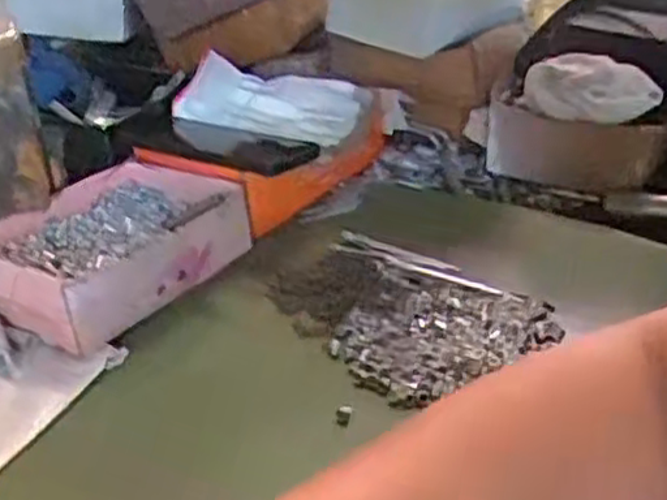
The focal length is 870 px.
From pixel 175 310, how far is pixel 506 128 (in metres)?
0.309

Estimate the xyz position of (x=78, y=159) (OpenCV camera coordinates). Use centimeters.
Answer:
(-22.0, -7.8, 73.8)

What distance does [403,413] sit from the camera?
51.0 centimetres

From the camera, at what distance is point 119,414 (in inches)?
20.66

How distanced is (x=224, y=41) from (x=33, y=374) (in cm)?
40.3

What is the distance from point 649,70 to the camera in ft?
2.227

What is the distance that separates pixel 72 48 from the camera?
0.816 m

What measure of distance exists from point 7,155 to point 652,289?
0.488 metres

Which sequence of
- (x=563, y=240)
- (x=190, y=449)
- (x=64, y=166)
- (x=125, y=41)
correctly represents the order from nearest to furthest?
(x=190, y=449) → (x=563, y=240) → (x=64, y=166) → (x=125, y=41)

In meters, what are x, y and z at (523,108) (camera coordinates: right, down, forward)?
(0.152, -0.114, 0.705)

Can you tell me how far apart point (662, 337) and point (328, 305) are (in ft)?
0.962

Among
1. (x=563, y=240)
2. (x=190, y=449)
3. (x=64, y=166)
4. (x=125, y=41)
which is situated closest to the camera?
(x=190, y=449)

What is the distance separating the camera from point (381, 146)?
782 mm

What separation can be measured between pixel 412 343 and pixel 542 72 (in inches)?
10.73

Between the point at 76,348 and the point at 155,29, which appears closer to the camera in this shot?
the point at 76,348

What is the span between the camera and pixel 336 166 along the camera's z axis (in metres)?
0.733

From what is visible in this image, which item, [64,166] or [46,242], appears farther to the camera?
[64,166]

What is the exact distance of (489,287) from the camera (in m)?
0.605

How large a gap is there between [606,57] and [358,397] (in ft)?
1.137

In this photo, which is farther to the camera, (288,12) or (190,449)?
(288,12)

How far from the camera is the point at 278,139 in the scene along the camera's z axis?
75.2 centimetres

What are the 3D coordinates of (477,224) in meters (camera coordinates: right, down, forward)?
(0.113, -0.020, 0.684)

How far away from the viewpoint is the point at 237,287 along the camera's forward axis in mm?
631
